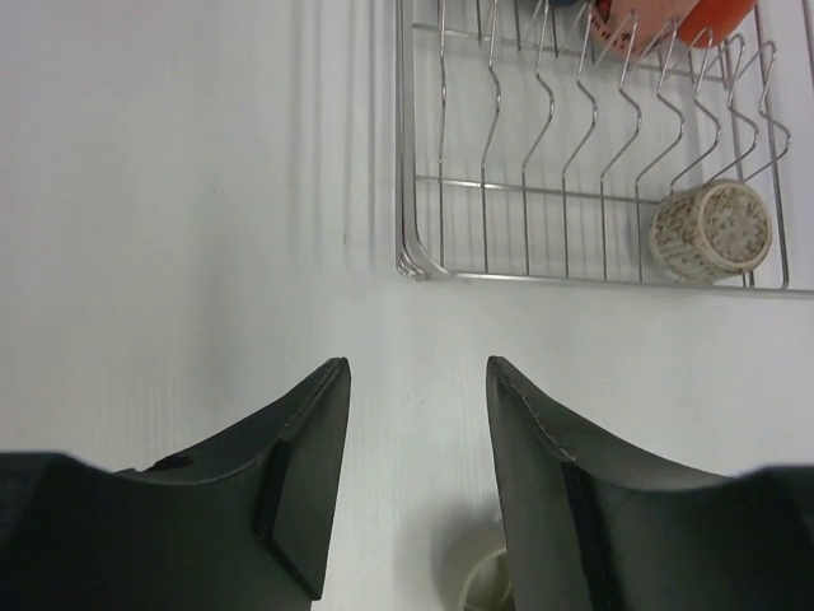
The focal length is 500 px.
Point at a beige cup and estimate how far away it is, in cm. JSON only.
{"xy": [710, 229], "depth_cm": 32.1}
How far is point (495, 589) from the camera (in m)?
0.299
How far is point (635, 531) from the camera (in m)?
0.050
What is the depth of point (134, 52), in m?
0.304
